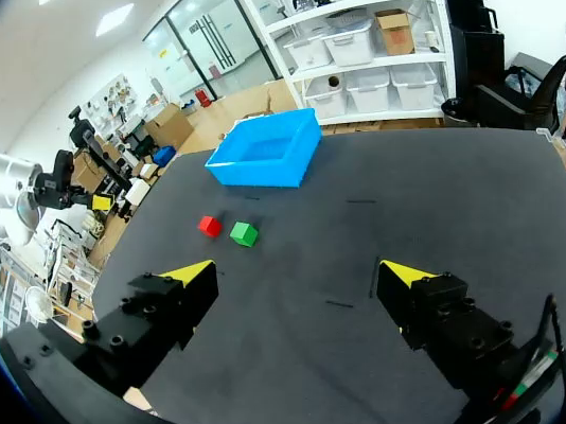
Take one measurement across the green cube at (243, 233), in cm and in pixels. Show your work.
Actual span ≈ 4.3 cm
Opposite edges: (233, 228), (256, 240)
Span in pixels = √((256 − 233)² + (240 − 228)²) = 26 px
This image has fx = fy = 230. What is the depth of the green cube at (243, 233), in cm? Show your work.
Depth = focal length × actual span ÷ span in pixels = 230 × 4.3 ÷ 26 = 38.0 cm
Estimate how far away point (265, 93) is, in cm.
302.1
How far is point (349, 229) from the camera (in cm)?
31.7
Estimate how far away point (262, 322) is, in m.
0.26
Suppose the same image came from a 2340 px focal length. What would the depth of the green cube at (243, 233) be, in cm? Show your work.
Depth = focal length × actual span ÷ span in pixels = 2340 × 4.3 ÷ 26 = 387.0 cm
